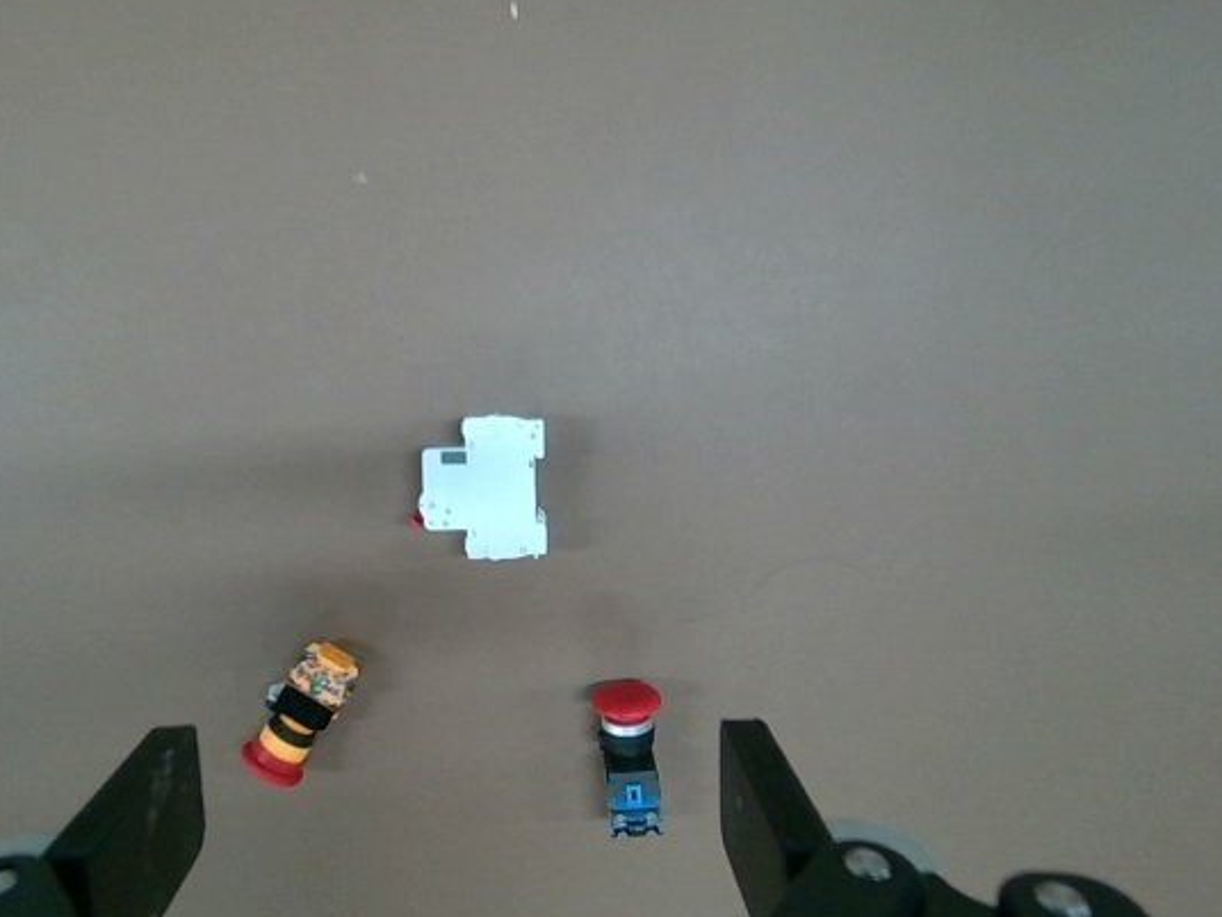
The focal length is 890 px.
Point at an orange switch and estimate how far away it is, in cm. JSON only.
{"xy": [302, 708], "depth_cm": 49.3}
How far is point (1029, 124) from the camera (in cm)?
48.9
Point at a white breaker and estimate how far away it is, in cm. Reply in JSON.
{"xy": [489, 489], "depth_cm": 47.7}
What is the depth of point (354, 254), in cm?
50.7
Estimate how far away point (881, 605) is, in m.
0.51
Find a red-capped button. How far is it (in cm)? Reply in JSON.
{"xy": [632, 751], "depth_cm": 48.3}
